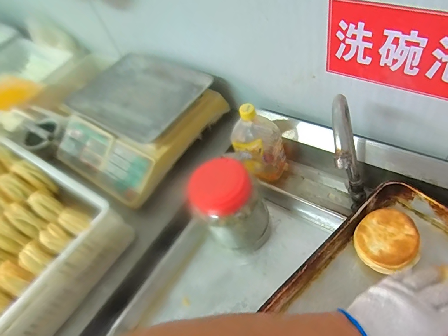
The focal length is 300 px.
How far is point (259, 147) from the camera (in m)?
0.61
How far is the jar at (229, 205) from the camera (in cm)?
57.7
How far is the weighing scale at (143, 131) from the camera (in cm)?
79.9
